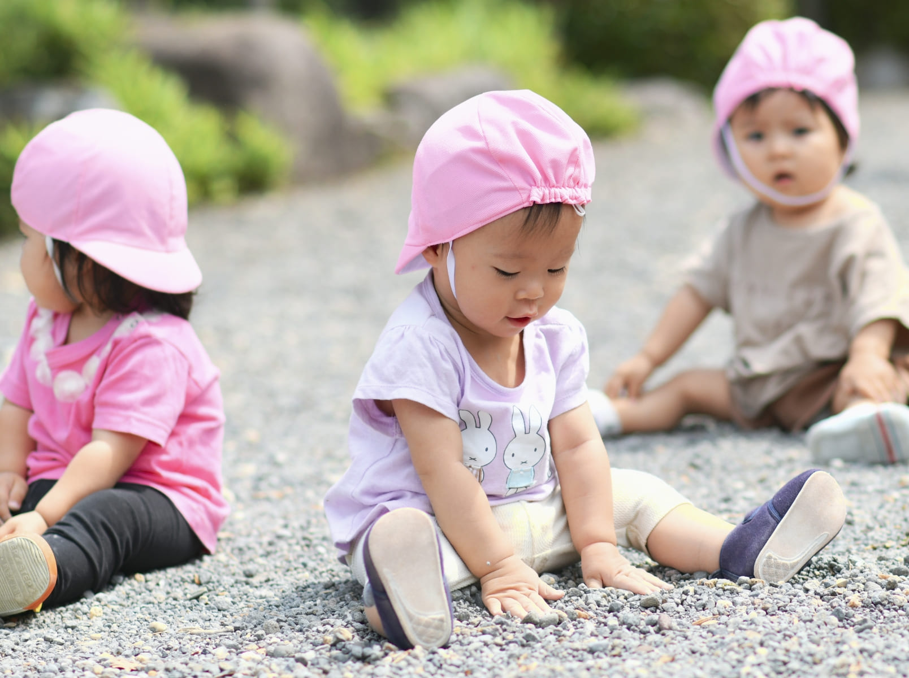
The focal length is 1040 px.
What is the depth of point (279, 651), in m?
2.06
